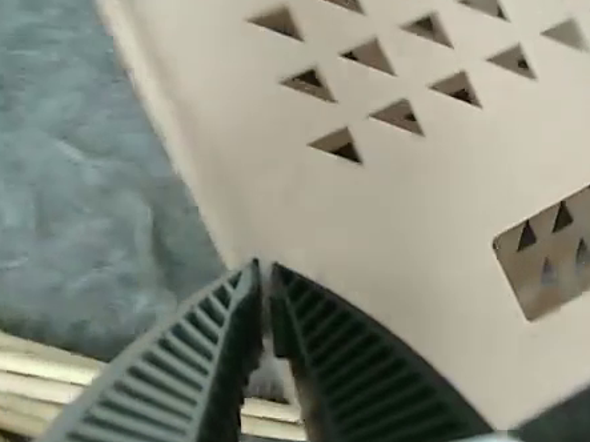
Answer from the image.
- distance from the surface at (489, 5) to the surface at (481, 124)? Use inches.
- About 1.3 inches
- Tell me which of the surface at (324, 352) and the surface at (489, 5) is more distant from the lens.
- The surface at (489, 5)
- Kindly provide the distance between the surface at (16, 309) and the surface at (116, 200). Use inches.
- About 1.6 inches
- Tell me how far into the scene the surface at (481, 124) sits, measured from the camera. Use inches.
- About 6.1 inches
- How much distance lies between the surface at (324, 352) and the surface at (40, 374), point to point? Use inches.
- About 4.3 inches
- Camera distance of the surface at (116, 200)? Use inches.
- About 6.8 inches
